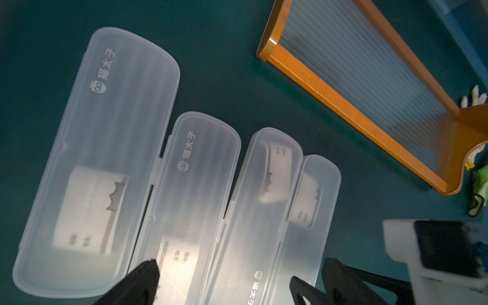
Q1. Say the labelled case at pixel 104,161 is blown rightward. Does it drift toward the middle or the edge of the image?
A1. The middle.

Q2. Which of the gripper's sides, right or left, faces away from the logo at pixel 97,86 from the wrist camera's view?
A2. Right.

Q3. Counting everything to the gripper's right as seen by the camera, is the logo one of the things counted?
A3. No.

